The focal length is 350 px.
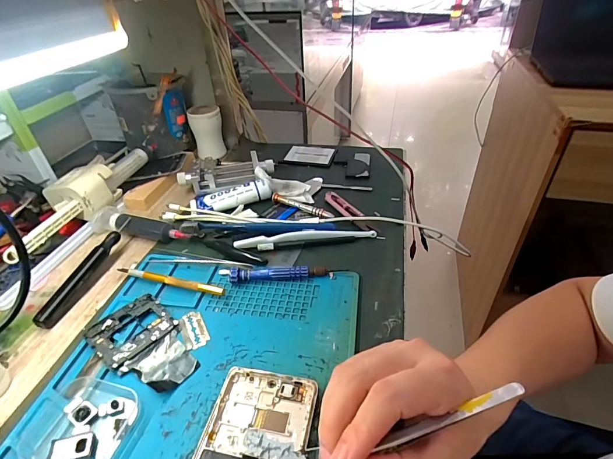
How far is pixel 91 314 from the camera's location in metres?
0.36

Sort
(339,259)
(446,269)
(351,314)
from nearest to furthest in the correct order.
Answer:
1. (351,314)
2. (339,259)
3. (446,269)

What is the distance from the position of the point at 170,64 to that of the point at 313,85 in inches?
30.68

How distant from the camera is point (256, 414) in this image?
0.26 m

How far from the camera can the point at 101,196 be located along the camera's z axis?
457 millimetres

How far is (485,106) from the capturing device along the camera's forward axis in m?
1.07

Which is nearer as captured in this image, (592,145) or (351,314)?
(351,314)

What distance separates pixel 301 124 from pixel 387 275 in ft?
3.13

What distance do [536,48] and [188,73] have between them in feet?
2.66

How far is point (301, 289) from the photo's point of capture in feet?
1.20

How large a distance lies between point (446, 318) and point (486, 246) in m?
0.32

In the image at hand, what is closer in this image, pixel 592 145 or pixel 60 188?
pixel 60 188

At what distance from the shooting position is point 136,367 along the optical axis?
0.30m

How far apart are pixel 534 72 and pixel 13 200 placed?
3.465 ft

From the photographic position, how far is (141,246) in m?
0.44

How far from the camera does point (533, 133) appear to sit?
766mm

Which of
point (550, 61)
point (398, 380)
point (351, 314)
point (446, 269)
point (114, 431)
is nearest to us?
point (398, 380)

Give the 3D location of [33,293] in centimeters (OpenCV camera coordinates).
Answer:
(-29.8, 7.0, 38.5)

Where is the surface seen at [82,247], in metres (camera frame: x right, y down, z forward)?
(-0.283, 0.023, 0.447)

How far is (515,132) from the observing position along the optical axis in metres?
0.85

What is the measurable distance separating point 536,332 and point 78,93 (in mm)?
660

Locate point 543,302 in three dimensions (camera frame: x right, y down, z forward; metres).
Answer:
(0.236, 0.072, 0.352)

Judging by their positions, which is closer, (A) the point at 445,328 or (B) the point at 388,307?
(B) the point at 388,307
